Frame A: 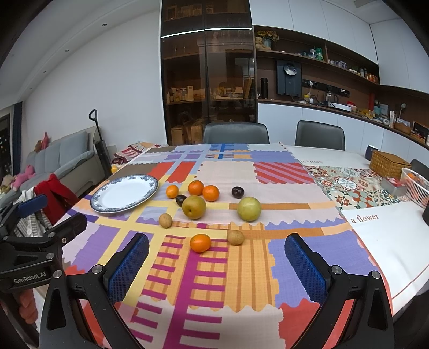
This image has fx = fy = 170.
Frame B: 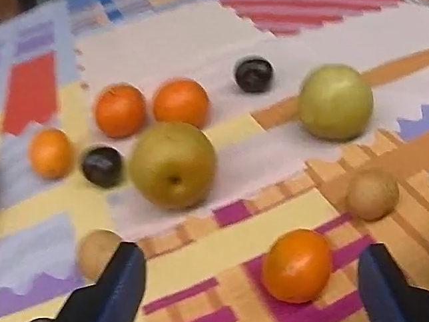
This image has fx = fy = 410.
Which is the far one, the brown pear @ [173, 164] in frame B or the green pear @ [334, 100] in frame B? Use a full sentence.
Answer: Given the brown pear @ [173, 164] in frame B and the green pear @ [334, 100] in frame B, the farther one from the lens is the green pear.
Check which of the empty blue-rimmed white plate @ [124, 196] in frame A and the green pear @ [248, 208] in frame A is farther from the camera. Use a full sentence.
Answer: Of the empty blue-rimmed white plate @ [124, 196] in frame A and the green pear @ [248, 208] in frame A, the more remote from the camera is the empty blue-rimmed white plate.
